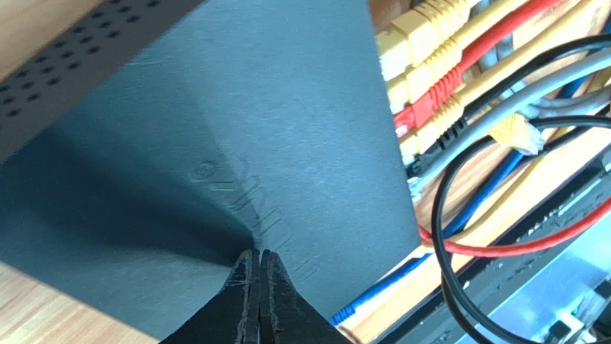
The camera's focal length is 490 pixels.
I'd like the distance from the camera to the plugs at (420, 72). I need it in inches. Use a full sentence.
The picture puts the plugs at (420, 72) at a depth of 6.0 in.

I'd like the distance from the camera to point (293, 11). I need it in inches. Use a full sentence.
The picture puts point (293, 11) at a depth of 4.0 in.

I'd like the distance from the camera to point (136, 154). I need it in inches. Use a full sentence.
The picture puts point (136, 154) at a depth of 3.9 in.

I'd like the distance from the camera to point (404, 181). I need it in inches. Use a full sentence.
The picture puts point (404, 181) at a depth of 6.7 in.

I'd like the distance from the camera to point (369, 116). I need it in inches. Use a full sentence.
The picture puts point (369, 116) at a depth of 5.4 in.

I'd like the distance from the camera to point (490, 224). I need it in inches. Use a full sentence.
The picture puts point (490, 224) at a depth of 13.8 in.

Which one is closer to the lens, point (171, 269) or point (243, 11), in this image? Use a full sentence.
Measured from the camera, the closer of point (171, 269) and point (243, 11) is point (243, 11).

